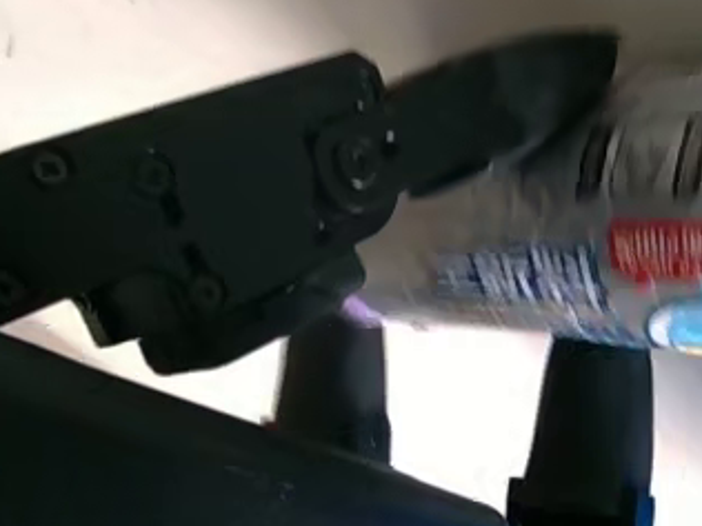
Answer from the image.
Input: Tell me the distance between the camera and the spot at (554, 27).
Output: Estimated at 15.9 cm.
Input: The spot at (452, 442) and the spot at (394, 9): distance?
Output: Close to 19.2 cm.
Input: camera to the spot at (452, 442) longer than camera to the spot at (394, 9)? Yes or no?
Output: yes
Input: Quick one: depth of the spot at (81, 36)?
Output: The depth is 25.9 cm.
